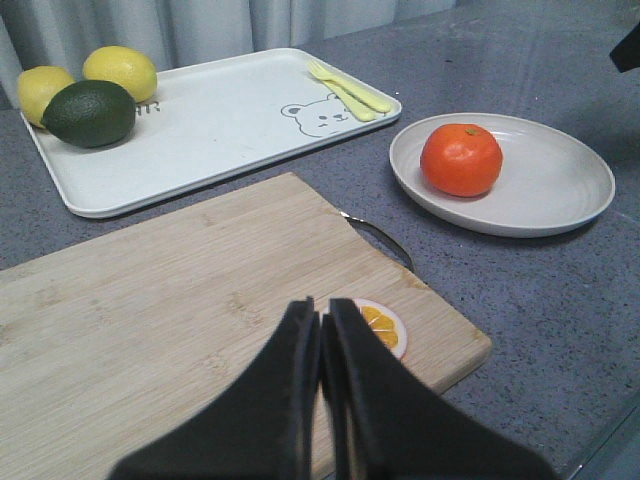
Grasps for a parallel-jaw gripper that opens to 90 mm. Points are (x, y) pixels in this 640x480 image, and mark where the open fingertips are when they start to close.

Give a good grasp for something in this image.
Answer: [[411, 158], [509, 165]]

